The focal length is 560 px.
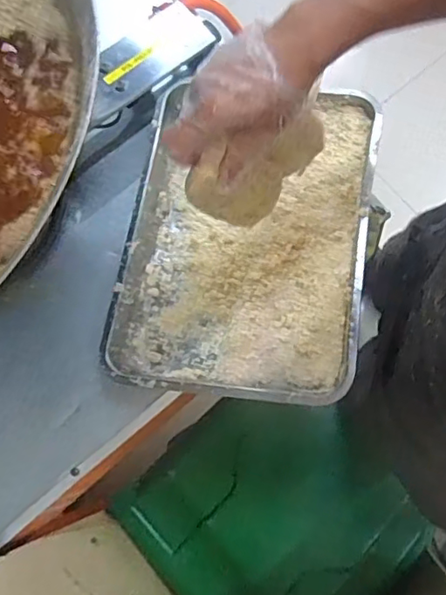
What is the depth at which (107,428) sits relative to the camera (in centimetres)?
74.0

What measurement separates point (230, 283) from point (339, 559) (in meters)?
0.473

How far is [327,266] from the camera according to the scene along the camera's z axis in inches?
25.70

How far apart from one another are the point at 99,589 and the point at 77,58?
0.643 metres

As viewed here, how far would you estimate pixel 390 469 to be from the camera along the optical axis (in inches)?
35.79

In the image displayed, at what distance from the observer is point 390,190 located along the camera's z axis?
1523 mm

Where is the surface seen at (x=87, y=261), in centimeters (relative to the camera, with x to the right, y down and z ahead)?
(-16.4, -5.2, 77.2)

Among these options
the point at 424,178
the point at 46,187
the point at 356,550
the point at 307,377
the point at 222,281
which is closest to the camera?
the point at 46,187

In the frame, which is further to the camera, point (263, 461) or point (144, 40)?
point (263, 461)

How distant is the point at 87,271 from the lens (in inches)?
30.39

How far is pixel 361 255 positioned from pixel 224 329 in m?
0.185

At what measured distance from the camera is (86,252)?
773mm

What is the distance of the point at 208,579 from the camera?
0.905 m

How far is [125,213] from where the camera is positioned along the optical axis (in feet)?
2.523

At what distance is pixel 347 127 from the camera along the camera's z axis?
2.240 ft

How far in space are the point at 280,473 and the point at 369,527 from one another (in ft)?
0.525

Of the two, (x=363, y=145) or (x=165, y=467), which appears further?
(x=165, y=467)

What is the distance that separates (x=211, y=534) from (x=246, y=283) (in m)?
0.423

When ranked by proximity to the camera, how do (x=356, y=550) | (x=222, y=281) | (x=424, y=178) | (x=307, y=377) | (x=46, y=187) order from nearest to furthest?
(x=46, y=187)
(x=307, y=377)
(x=222, y=281)
(x=356, y=550)
(x=424, y=178)

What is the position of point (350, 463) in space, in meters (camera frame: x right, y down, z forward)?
(0.214, 0.265, 0.923)

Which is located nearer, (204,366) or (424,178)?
(204,366)

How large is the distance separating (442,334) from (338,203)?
28.9 cm

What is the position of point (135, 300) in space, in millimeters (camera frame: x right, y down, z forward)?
(-97, -1, 720)
